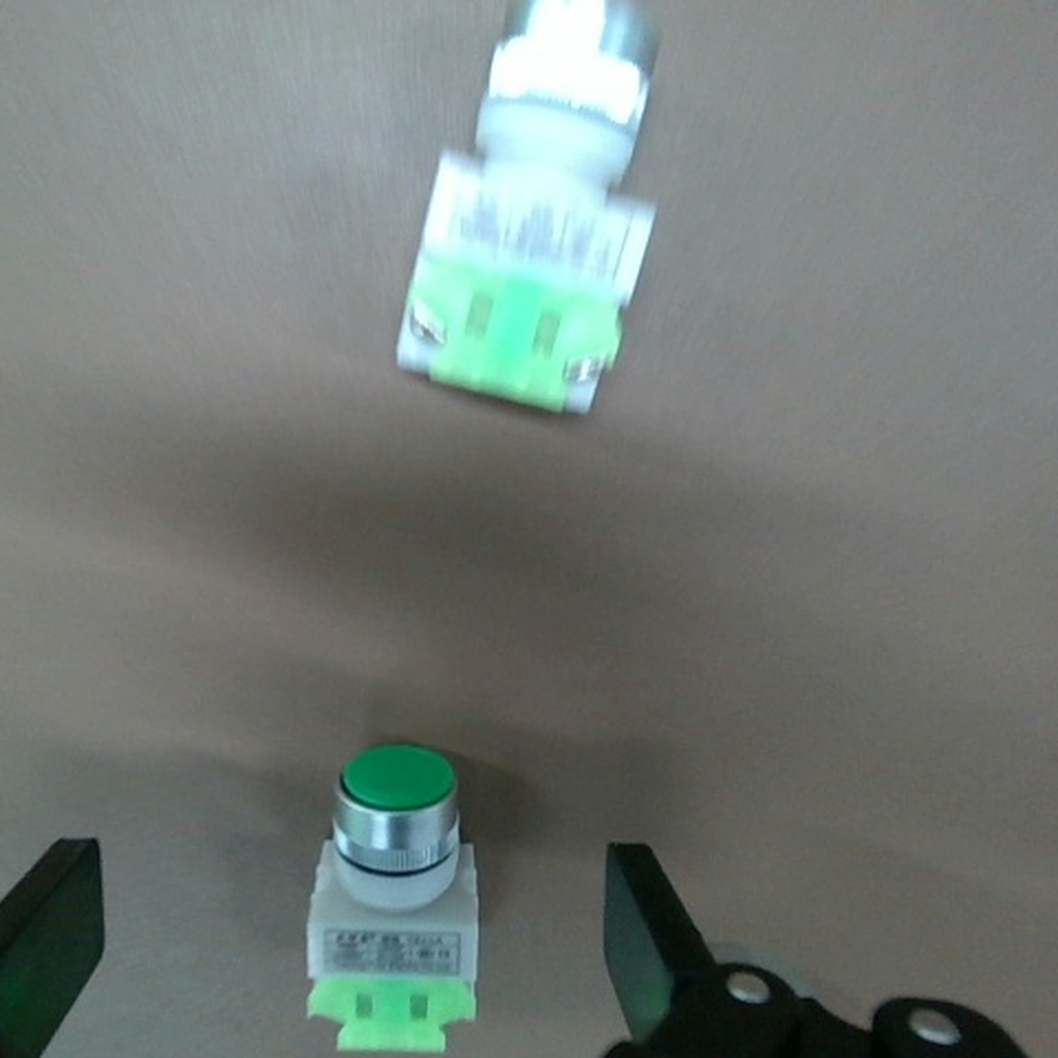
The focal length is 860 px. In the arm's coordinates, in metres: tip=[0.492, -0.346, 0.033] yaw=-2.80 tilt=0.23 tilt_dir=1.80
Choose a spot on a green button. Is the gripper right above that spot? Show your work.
Green button: at (391, 776)
Where the gripper would land: (365, 788)
Error right in the picture ~ 0.005 m
Error up in the picture ~ 0.000 m
Picture right, in the arm's axes = (cos(yaw), sin(yaw)) = (cos(-2.80), sin(-2.80)) = (-0.942, -0.335)
Picture up, in the arm's axes = (-sin(yaw), cos(yaw)) = (0.335, -0.942)
Move = error right * picture right + error up * picture up = 0.005 * (-0.942, -0.335) + 0.000 * (0.335, -0.942) = (-0.005, -0.002) m
New position = tip + move = (0.492, -0.346) + (-0.005, -0.002) = (0.487, -0.348) m
Length of the move = sqrt((-0.005)**2 + (-0.002)**2) = 0.005 m
Lined up (within 0.02 m)? 0.005 < 0.02, so yes
